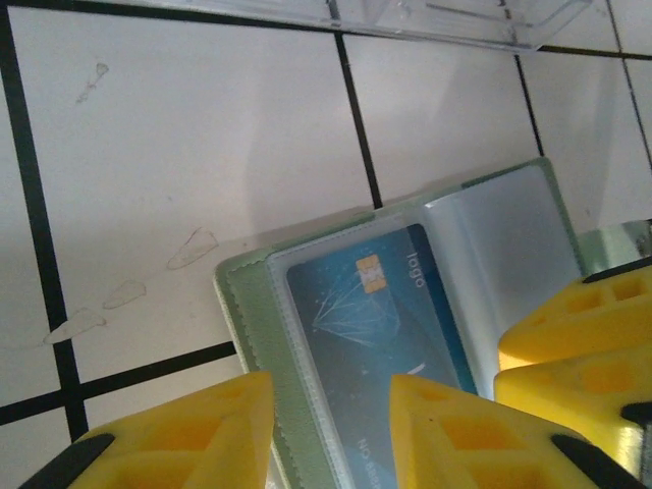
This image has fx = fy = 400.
In the wrist cam view, is the card holder at <240, 307> up or down from where the gripper points, and by how much? In cm, please. Use signs: + is down.
-0.7

In this wrist-cam shot, is the card holder at <240, 307> right of the fingers?
no

What's the along-axis gap between the gripper tips and the card holder at <240, 307>? In cm, please.
2.5

